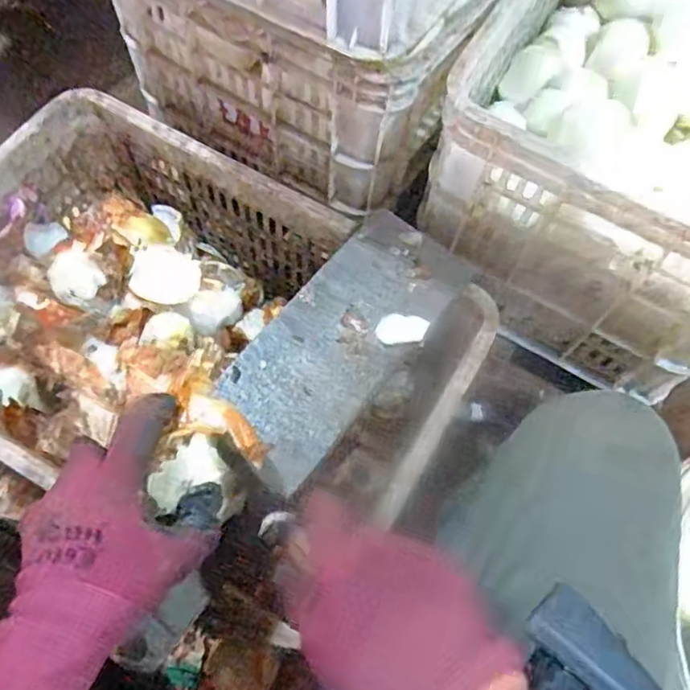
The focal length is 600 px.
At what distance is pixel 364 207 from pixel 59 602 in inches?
18.80

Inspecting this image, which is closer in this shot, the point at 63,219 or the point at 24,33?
the point at 63,219

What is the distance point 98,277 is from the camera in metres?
0.59

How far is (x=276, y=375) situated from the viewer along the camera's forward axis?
19.75 inches

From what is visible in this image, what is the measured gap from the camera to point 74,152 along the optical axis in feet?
2.25

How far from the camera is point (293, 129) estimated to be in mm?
603

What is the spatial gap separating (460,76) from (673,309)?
27.5 centimetres

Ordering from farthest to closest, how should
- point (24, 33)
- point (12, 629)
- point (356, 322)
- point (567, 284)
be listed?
1. point (24, 33)
2. point (567, 284)
3. point (356, 322)
4. point (12, 629)

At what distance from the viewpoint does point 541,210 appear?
1.757 ft

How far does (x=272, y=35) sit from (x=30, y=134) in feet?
0.94

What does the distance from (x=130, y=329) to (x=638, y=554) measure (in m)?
0.48

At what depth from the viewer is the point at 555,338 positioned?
26.34 inches

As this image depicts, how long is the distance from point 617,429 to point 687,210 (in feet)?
0.96

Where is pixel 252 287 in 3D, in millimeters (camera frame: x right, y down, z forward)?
(-111, -68, 717)

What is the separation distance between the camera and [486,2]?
1.722 ft

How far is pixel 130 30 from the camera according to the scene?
2.034 feet

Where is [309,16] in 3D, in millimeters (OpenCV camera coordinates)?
(-27, -251, 461)

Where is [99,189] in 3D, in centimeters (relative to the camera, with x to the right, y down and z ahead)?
(-30.5, -19.3, 74.6)

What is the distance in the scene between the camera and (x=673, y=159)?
587 millimetres

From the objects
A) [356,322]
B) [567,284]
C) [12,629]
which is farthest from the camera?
[567,284]

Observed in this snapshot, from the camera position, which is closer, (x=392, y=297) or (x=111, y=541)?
(x=111, y=541)

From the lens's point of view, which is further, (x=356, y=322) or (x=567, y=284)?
(x=567, y=284)

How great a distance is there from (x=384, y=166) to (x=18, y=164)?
37.8 cm
